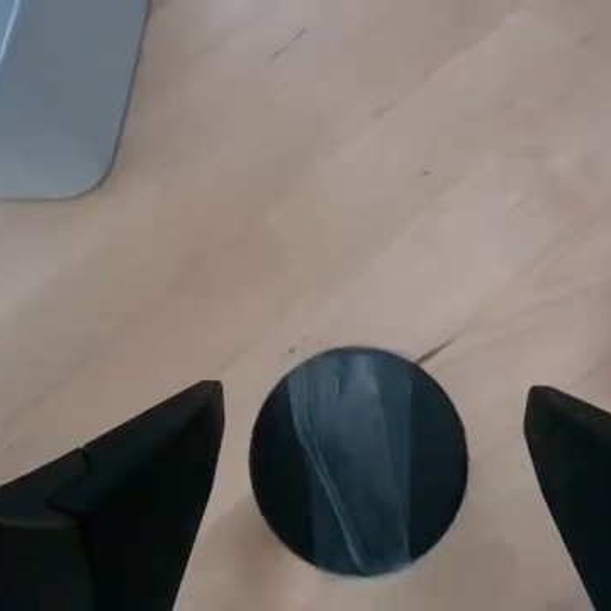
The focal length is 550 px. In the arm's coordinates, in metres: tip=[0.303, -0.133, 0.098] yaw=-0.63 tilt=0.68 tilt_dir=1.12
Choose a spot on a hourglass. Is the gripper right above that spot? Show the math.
Hourglass: at (357, 457)
Going straight down, the gripper lands at: (373, 410)
Error right in the picture: about -0.004 m
Error up in the picture: about -0.010 m
Picture right, in the arm's axes = (cos(yaw), sin(yaw)) = (cos(-0.63), sin(-0.63)) = (0.808, -0.589)
Picture up, in the arm's axes = (-sin(yaw), cos(yaw)) = (0.589, 0.808)
Move = error right * picture right + error up * picture up = -0.004 * (0.808, -0.589) + (-0.010) * (0.589, 0.808) = (-0.009, -0.006) m
New position = tip + move = (0.303, -0.133) + (-0.009, -0.006) = (0.294, -0.139) m
Distance to move = sqrt((-0.009)^2 + (-0.006)^2) = 0.011 m
Lined up (within 0.02 m)? 0.011 < 0.02, so yes
